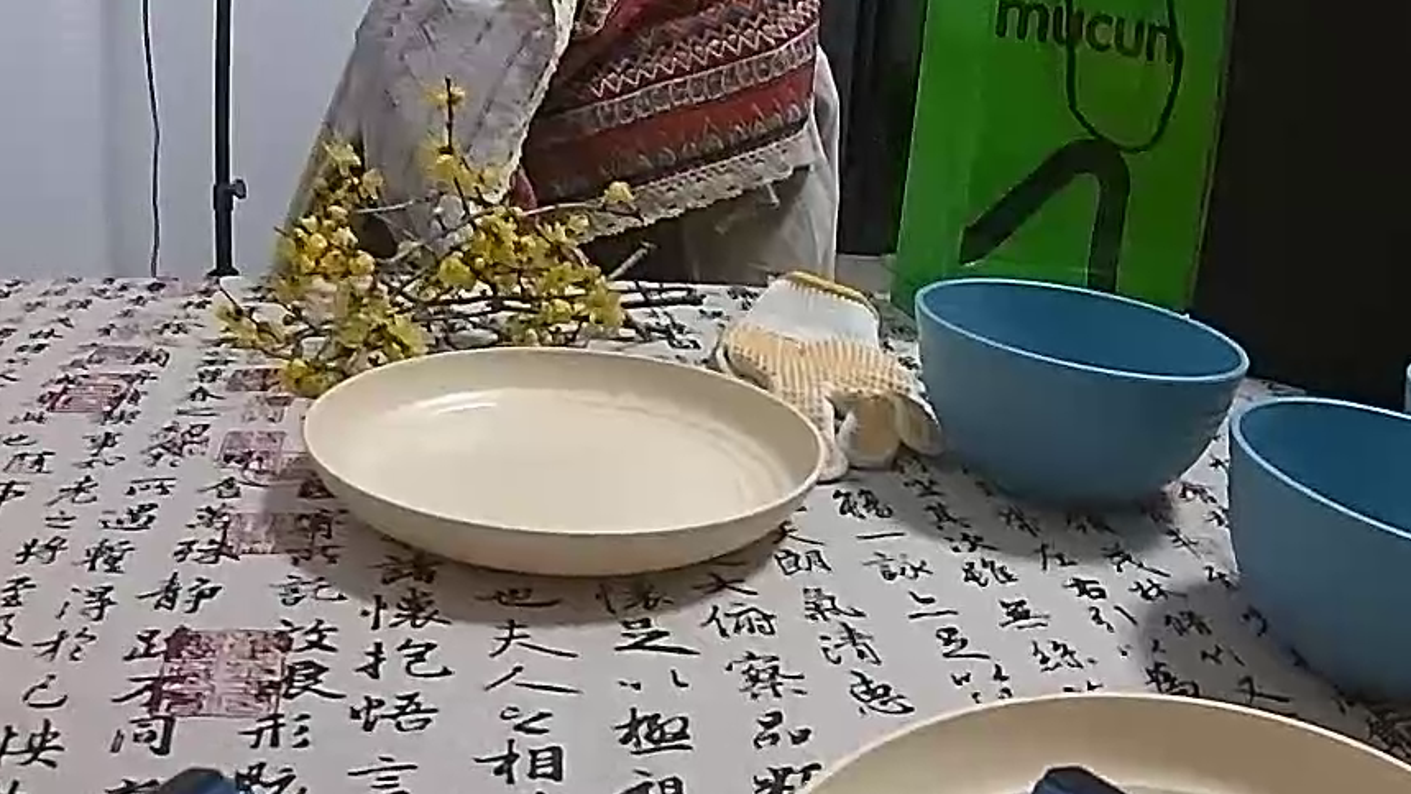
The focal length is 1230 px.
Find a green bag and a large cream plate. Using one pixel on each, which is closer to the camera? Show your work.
Green bag: pixel (1071, 30), depth ≈ 66.5 cm
Large cream plate: pixel (542, 461), depth ≈ 51.5 cm
Depths: 51.5 < 66.5
Answer: large cream plate
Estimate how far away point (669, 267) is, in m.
1.404
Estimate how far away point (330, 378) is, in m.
0.578
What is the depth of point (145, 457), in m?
0.491
